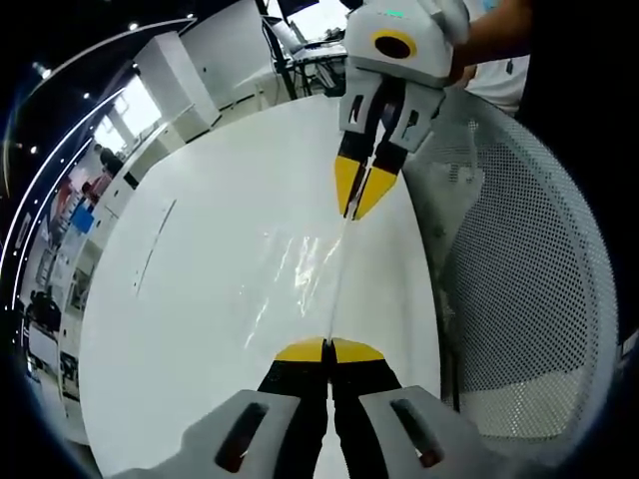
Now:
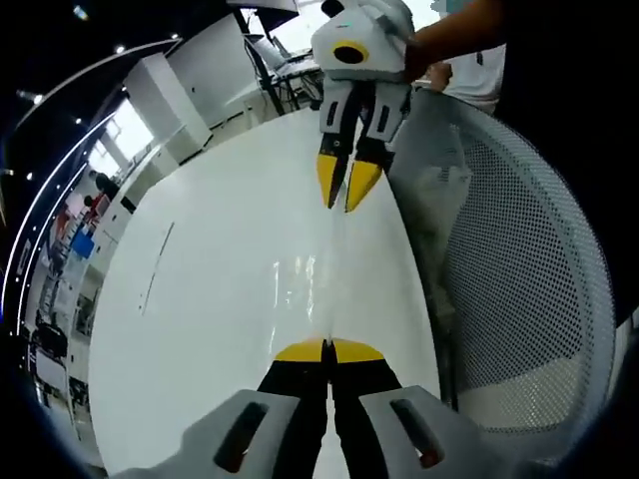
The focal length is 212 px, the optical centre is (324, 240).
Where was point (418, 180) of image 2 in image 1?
[430, 174]
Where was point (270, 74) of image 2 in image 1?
[285, 57]
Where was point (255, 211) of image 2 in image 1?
[259, 193]
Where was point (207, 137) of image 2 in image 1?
[215, 117]
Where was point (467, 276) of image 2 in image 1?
[474, 280]
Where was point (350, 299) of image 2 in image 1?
[353, 293]
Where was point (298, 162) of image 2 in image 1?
[307, 147]
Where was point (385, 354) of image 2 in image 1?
[385, 354]
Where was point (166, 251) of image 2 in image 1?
[165, 230]
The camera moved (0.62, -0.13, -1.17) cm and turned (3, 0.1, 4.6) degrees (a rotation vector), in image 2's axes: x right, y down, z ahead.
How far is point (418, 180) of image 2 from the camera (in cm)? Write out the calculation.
In image 1: (430, 174)
Lens distortion: too large to triangulate
Estimated depth ≈ 27.8 cm
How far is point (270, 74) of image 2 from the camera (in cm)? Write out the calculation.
In image 1: (285, 57)
Lens distortion: too large to triangulate
Estimated depth ≈ 67.0 cm
